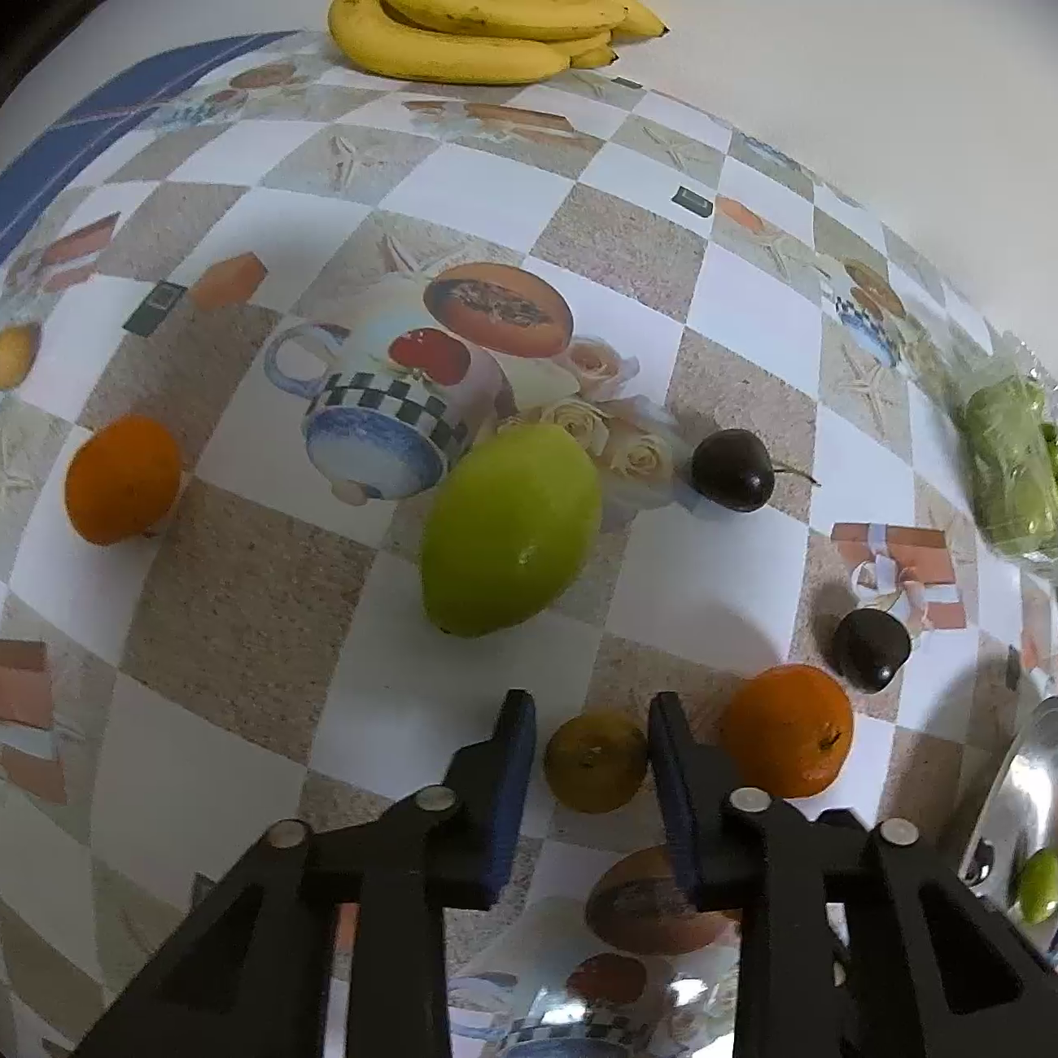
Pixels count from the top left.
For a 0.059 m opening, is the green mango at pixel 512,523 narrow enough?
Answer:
Yes
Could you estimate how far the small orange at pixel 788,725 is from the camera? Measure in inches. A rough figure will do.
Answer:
5 in
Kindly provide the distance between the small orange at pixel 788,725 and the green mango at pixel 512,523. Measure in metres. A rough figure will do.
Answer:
0.09 m
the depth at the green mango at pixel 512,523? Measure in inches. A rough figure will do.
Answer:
4 in
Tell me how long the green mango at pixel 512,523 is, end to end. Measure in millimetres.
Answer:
52 mm
